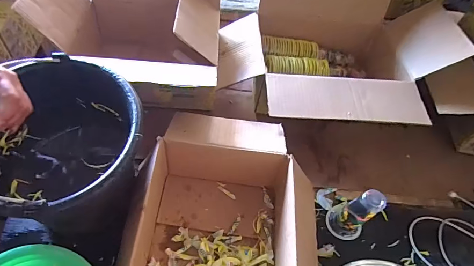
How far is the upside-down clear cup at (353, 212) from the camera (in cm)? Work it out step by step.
Edges: (376, 190), (332, 234)
Physical size ~ 12.0 cm
Apparent size = sqrt((376 - 332)**2 + (234 - 190)**2) = 62 px
Focal length ~ 320 px
Distance from the camera = focal length * physical size / apparent size = 320 * 12.0 / 62 = 61.9 cm
